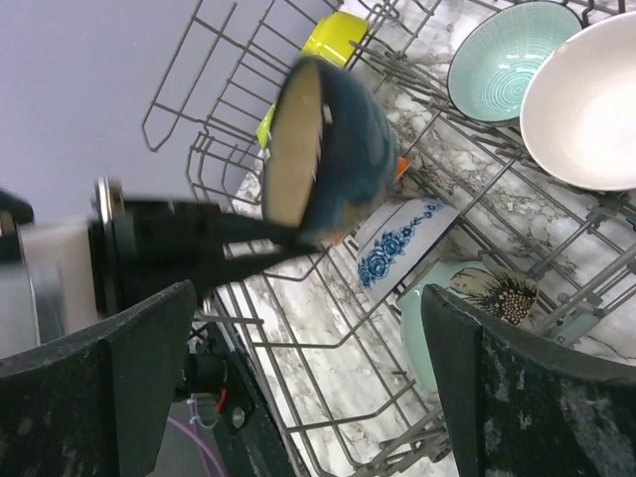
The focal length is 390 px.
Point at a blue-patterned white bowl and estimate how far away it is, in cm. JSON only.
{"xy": [411, 228], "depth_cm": 31.5}
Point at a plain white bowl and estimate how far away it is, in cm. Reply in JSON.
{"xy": [577, 119], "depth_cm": 29.8}
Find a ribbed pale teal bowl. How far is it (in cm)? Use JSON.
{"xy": [495, 64], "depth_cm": 37.0}
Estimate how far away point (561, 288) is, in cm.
34.0
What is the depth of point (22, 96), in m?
0.555
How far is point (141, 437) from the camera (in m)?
0.105
